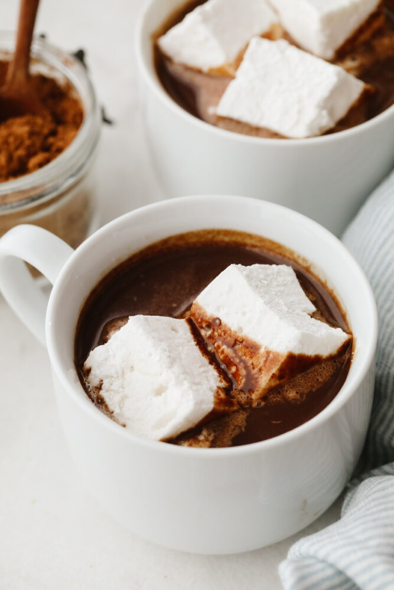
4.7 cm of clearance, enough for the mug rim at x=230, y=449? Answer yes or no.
No
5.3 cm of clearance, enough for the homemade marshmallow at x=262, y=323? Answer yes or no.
Yes
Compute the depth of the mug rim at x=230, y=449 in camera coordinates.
Maybe 27.7 cm.
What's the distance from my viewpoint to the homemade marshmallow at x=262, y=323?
That's 31.3 cm.
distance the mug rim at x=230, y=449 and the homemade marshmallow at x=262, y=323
approx 4.9 cm
